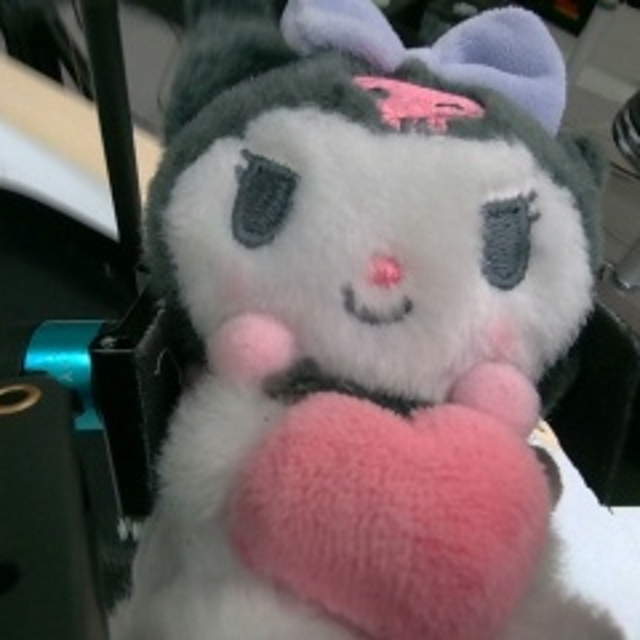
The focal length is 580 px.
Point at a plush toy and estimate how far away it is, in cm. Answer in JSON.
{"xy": [369, 225], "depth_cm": 7.7}
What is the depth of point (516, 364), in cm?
8.1
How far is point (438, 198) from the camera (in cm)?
7.7
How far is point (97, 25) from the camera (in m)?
0.188
